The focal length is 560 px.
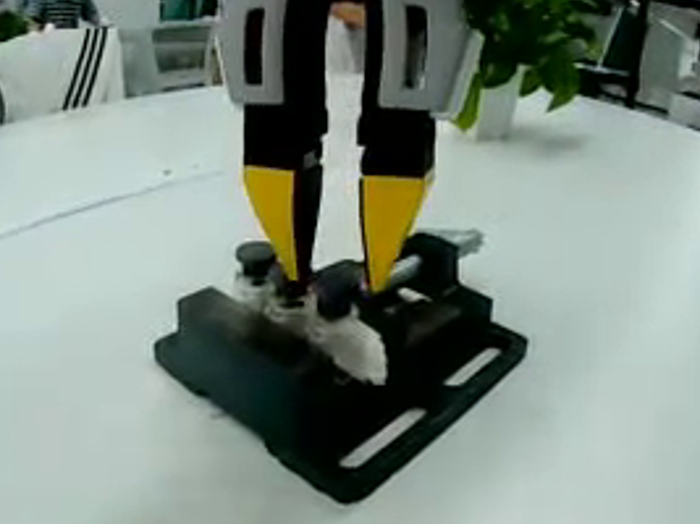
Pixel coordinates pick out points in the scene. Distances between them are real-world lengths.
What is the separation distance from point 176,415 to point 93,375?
0.06 metres

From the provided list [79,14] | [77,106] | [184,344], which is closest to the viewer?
[184,344]

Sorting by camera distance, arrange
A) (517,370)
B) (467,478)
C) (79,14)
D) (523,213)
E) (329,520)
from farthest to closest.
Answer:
(79,14) → (523,213) → (517,370) → (467,478) → (329,520)

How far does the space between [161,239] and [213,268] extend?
0.233 ft

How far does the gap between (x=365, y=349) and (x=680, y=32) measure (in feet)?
19.64

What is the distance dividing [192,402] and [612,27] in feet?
6.96

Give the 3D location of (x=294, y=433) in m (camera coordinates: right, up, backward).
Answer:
(-0.021, -0.063, -0.198)

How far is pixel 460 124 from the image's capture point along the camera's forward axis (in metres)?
0.78

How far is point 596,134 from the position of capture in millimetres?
1046

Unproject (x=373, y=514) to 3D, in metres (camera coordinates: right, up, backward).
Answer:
(0.008, -0.091, -0.187)

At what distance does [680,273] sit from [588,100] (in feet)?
4.73

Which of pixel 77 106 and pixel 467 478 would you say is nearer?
pixel 467 478

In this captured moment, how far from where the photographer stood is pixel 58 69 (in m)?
0.98

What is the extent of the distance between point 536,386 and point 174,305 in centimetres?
21.0

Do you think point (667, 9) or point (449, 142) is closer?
point (449, 142)

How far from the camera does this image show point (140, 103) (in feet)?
3.34

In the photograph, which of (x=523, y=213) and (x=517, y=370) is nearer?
(x=517, y=370)

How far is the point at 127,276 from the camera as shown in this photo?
0.35 meters

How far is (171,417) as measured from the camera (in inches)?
9.02

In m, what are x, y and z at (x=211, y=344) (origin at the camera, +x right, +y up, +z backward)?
(-0.057, -0.033, -0.222)

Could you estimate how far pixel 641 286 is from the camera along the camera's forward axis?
0.39 meters

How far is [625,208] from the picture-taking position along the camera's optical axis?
58.6 cm

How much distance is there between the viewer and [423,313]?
275mm
